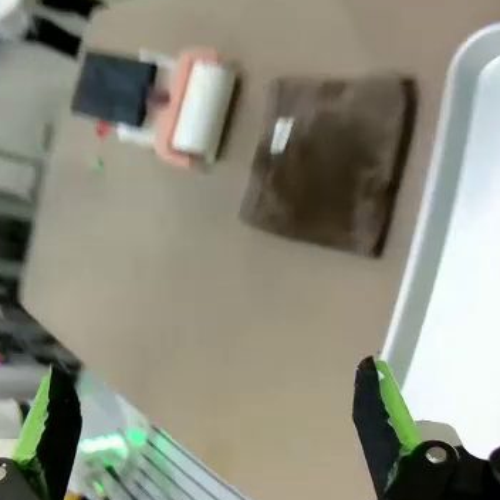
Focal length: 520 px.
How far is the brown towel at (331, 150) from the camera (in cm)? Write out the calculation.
Actual size ≈ 15.4 cm
Edge pixels: (308, 241), (349, 81)
Apparent size = √((349 − 308)² + (241 − 81)²) = 165 px
Depth = focal length × actual size / apparent size = 520 × 15.4 / 165 = 48.5 cm
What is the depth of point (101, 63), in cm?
58.8
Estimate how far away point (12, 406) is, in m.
0.778
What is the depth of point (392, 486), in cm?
8.2
